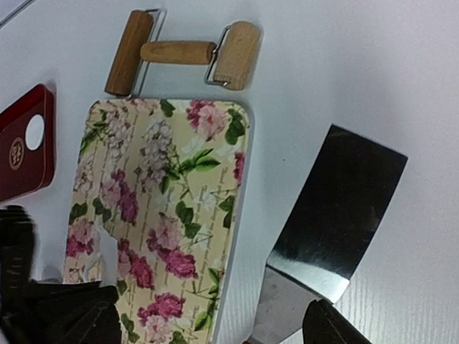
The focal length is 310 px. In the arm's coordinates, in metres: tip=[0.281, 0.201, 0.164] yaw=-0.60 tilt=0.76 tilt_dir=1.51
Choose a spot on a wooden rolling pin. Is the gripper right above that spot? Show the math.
Wooden rolling pin: pixel (180, 52)
Spot straight below the gripper: (306, 251)
Gap right in the picture ≈ -0.107 m
Gap up in the picture ≈ 0.188 m
Picture right, in the arm's axes = (cos(yaw), sin(yaw)) = (cos(-0.60), sin(-0.60)) = (0.825, -0.565)
Picture up, in the arm's axes = (-sin(yaw), cos(yaw)) = (0.565, 0.825)
Move = gap right × picture right + gap up × picture up = -0.107 × (0.825, -0.565) + 0.188 × (0.565, 0.825) = (0.018, 0.216) m
Goal = tip + move = (0.281, 0.201) + (0.018, 0.216) = (0.299, 0.417) m
Length of the move = √(0.018² + 0.216²) = 0.217 m
Lined up (within 0.02 m)? 0.217 ≥ 0.02, so no
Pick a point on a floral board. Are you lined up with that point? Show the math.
Floral board: pixel (166, 195)
Spot straight below the gripper: (306, 251)
Gap right in the picture ≈ -0.136 m
Gap up in the picture ≈ 0.051 m
Picture right, in the arm's axes = (cos(yaw), sin(yaw)) = (cos(-0.60), sin(-0.60)) = (0.825, -0.565)
Picture up, in the arm's axes = (-sin(yaw), cos(yaw)) = (0.565, 0.825)
Move = gap right × picture right + gap up × picture up = -0.136 × (0.825, -0.565) + 0.051 × (0.565, 0.825) = (-0.083, 0.119) m
Goal = tip + move = (0.281, 0.201) + (-0.083, 0.119) = (0.198, 0.320) m
Length of the move = √((-0.083)² + 0.119²) = 0.145 m
Lined up (within 0.02 m)? 0.145 ≥ 0.02, so no
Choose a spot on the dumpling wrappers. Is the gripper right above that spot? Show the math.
Dumpling wrappers: pixel (34, 130)
Spot straight below the gripper: (306, 251)
Gap right in the picture ≈ -0.389 m
Gap up in the picture ≈ 0.152 m
Picture right, in the arm's axes = (cos(yaw), sin(yaw)) = (cos(-0.60), sin(-0.60)) = (0.825, -0.565)
Picture up, in the arm's axes = (-sin(yaw), cos(yaw)) = (0.565, 0.825)
Move = gap right × picture right + gap up × picture up = -0.389 × (0.825, -0.565) + 0.152 × (0.565, 0.825) = (-0.235, 0.345) m
Goal = tip + move = (0.281, 0.201) + (-0.235, 0.345) = (0.046, 0.546) m
Length of the move = √((-0.235)² + 0.345²) = 0.417 m
Lined up (within 0.02 m)? 0.417 ≥ 0.02, so no
